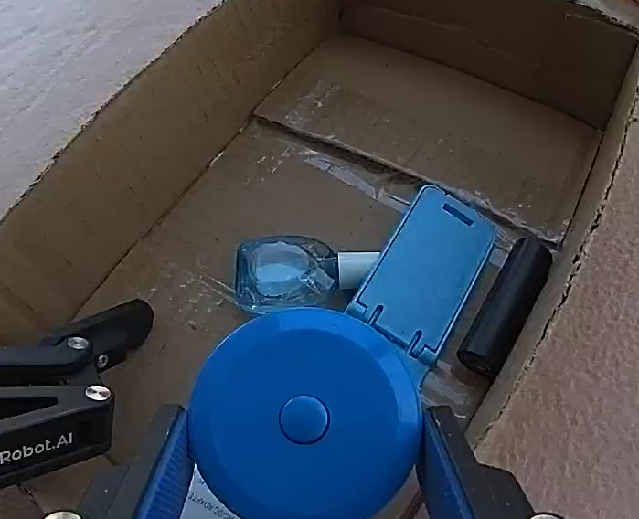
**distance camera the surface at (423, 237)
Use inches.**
8.1 inches.

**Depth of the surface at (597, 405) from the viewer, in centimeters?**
18.3 centimeters.

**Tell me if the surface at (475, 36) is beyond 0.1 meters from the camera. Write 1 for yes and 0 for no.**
1

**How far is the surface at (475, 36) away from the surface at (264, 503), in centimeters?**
22.9 centimeters.

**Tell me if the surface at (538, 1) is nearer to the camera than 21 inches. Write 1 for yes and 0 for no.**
1

